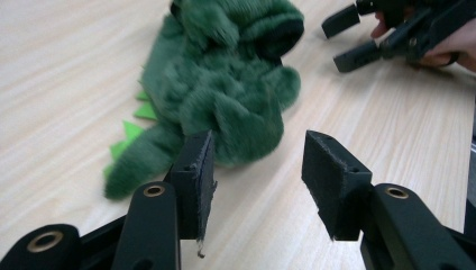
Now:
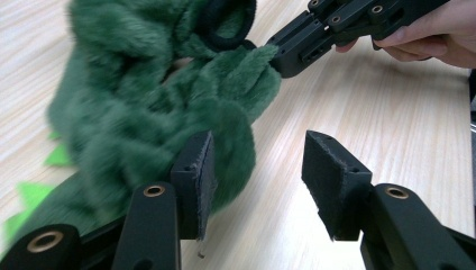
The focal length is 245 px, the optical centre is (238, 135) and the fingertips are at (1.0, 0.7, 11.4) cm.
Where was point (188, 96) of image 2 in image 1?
[240, 78]
